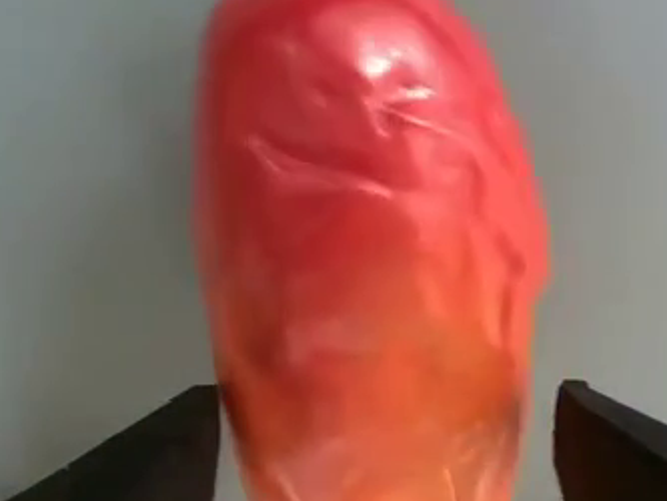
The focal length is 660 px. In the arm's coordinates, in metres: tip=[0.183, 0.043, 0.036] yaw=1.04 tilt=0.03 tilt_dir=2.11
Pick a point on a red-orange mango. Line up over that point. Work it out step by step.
Red-orange mango: at (373, 273)
Where the gripper would land: (401, 417)
Error right in the image ≈ -0.006 m
Error up in the image ≈ 0.026 m
Image right, in the arm's axes = (cos(yaw), sin(yaw)) = (cos(1.04), sin(1.04)) = (0.506, 0.862)
Image up, in the arm's axes = (-sin(yaw), cos(yaw)) = (-0.862, 0.506)
Move = error right * image right + error up * image up = -0.006 * (0.506, 0.862) + 0.026 * (-0.862, 0.506) = (-0.025, 0.008) m
Target = tip + move = (0.183, 0.043) + (-0.025, 0.008) = (0.158, 0.051) m
Distance to move = sqrt((-0.025)^2 + 0.008^2) = 0.026 m
Already lined up (within 0.02 m)? 0.026 >= 0.02, so no
